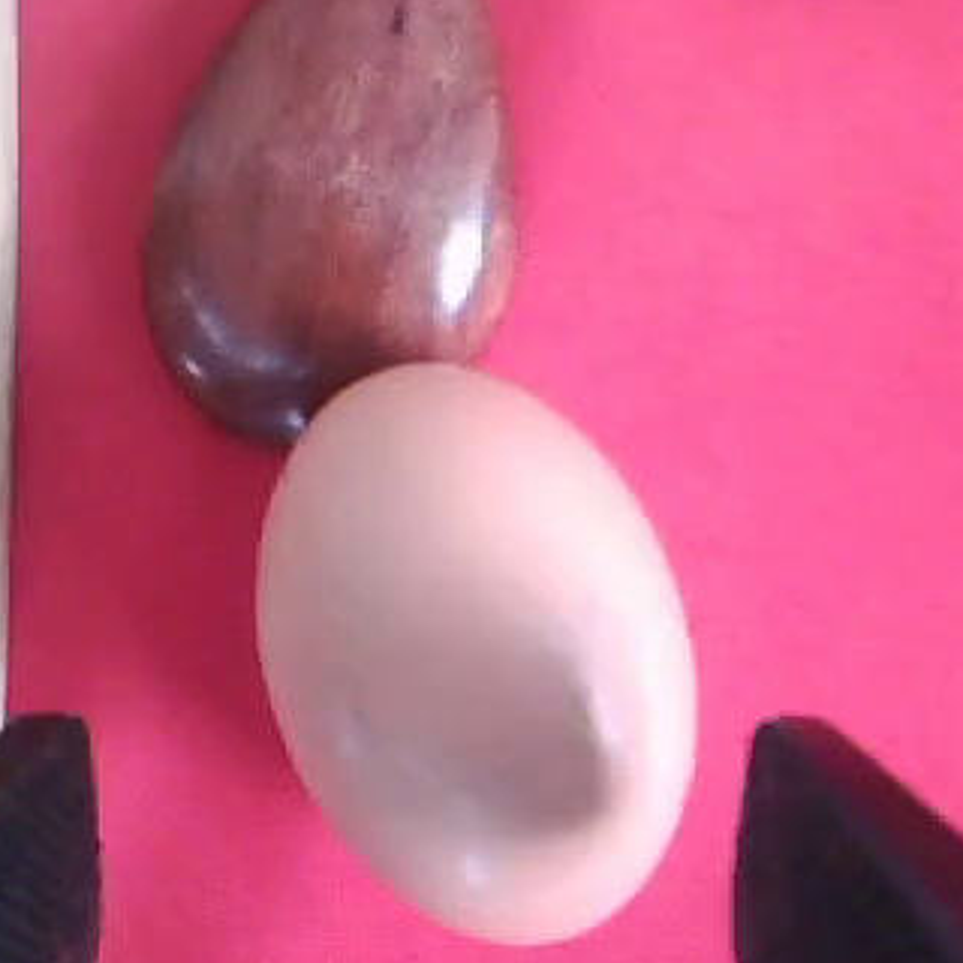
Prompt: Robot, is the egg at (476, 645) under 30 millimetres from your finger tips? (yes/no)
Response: yes

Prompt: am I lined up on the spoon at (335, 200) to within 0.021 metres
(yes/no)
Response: no

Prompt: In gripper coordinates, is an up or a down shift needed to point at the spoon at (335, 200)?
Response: Move up.

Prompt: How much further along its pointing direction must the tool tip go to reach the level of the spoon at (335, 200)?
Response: Looks like 52 millimetres.

